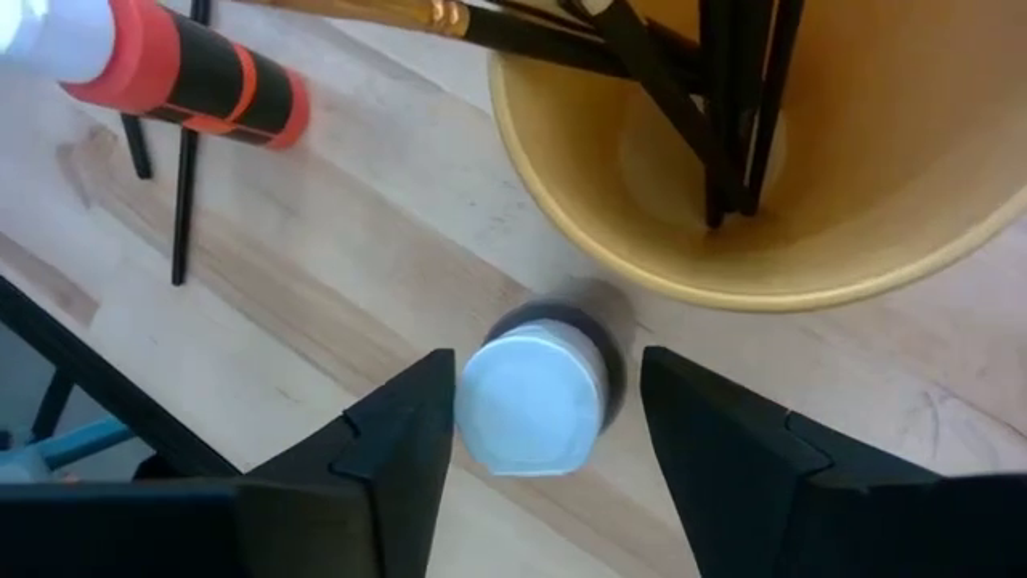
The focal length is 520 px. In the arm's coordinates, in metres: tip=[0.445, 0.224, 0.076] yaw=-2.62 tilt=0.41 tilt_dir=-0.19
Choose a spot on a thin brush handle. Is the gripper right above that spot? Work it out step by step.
Thin brush handle: pixel (758, 170)
Spot straight below the gripper: (560, 374)
Gap right in the image ≈ 0.043 m
Gap up in the image ≈ 0.046 m
Image right, in the arm's axes = (cos(yaw), sin(yaw)) = (cos(-2.62), sin(-2.62)) = (-0.867, -0.498)
Image up, in the arm's axes = (-sin(yaw), cos(yaw)) = (0.498, -0.867)
Move = gap right × image right + gap up × image up = 0.043 × (-0.867, -0.498) + 0.046 × (0.498, -0.867) = (-0.014, -0.061) m
New position = tip + move = (0.445, 0.224) + (-0.014, -0.061) = (0.431, 0.163) m
Distance to move = √((-0.014)² + (-0.061)²) = 0.063 m
Lined up (within 0.02 m)? 0.063 ≥ 0.02, so no
